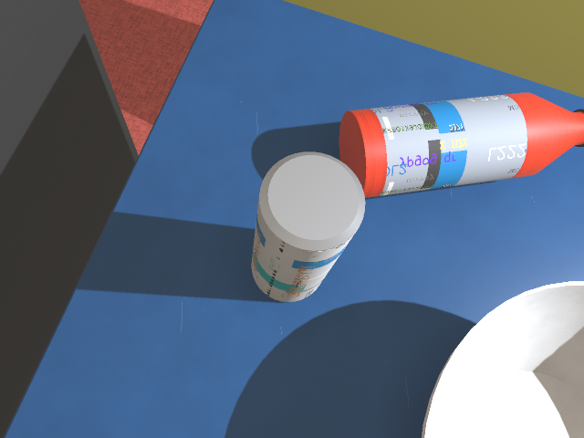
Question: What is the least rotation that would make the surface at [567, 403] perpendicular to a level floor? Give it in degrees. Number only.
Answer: 90

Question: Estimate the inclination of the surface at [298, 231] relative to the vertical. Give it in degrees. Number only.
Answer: 89

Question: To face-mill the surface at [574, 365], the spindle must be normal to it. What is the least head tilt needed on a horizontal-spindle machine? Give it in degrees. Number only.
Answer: 33

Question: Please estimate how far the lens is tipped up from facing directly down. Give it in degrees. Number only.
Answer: 21

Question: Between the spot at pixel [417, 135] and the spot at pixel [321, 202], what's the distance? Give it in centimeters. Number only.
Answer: 13.3

